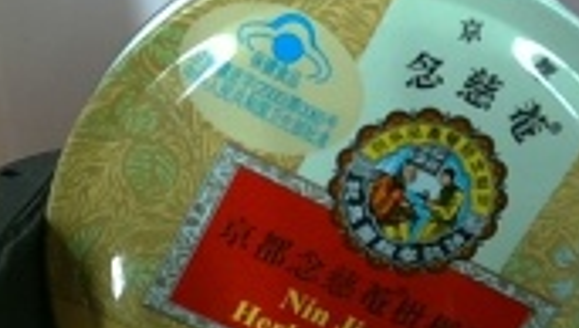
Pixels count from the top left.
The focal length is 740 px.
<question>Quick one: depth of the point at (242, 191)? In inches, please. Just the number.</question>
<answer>2.8</answer>
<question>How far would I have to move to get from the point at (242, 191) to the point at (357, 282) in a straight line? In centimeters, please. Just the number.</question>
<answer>1.5</answer>
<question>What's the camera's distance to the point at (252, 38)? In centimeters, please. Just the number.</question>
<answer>6.7</answer>
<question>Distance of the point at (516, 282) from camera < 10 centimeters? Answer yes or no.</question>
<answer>yes</answer>
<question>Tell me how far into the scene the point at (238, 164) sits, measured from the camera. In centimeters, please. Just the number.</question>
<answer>7.0</answer>
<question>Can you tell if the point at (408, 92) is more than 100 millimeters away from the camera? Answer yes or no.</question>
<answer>no</answer>
